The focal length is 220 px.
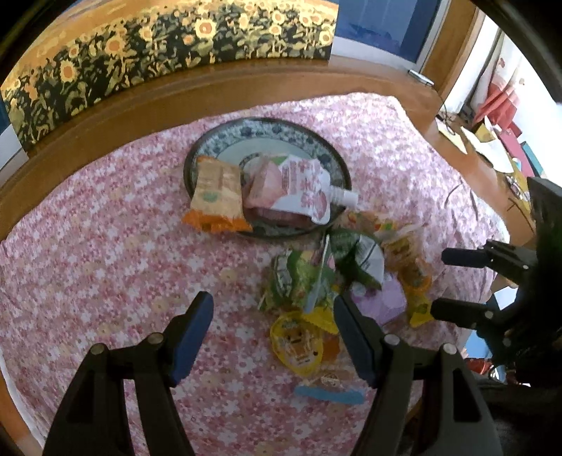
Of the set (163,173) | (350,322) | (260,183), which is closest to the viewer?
(350,322)

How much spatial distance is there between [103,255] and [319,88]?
14.31 inches

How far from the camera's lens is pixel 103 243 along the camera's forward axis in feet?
0.532

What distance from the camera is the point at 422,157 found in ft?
0.957

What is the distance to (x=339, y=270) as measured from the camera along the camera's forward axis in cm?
17.1

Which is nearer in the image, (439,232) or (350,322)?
(350,322)

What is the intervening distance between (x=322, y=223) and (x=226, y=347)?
0.126 metres

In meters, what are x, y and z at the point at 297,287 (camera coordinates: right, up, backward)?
(0.015, -0.028, -0.122)

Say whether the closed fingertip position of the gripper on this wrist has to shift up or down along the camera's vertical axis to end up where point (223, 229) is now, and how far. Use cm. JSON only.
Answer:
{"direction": "up", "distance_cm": 4.1}

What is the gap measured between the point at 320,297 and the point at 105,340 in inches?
6.84

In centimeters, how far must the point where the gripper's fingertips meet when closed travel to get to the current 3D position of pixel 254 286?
3.8

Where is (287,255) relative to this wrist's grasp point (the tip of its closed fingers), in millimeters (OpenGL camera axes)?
(11, 24, -7)

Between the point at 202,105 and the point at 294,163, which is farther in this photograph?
the point at 202,105

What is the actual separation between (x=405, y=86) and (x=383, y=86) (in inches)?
4.19

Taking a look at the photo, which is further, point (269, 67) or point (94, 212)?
point (269, 67)

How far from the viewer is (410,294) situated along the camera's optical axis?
0.554 feet

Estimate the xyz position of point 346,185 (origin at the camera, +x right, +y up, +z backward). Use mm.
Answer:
(80, 58, -215)

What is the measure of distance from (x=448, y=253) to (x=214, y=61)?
358mm

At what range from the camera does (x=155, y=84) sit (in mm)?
174

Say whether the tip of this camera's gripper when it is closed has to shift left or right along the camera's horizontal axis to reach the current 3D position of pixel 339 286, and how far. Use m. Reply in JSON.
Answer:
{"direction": "right", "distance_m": 0.055}

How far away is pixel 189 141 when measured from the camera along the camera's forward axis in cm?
22.3

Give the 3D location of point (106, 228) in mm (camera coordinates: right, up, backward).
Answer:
(-164, 10, -168)

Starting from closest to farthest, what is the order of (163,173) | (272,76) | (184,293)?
1. (184,293)
2. (163,173)
3. (272,76)

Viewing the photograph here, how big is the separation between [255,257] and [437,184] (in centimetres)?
30.9

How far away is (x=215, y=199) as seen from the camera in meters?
0.154

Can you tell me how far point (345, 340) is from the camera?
0.093 meters

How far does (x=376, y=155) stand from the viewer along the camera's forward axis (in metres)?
0.269
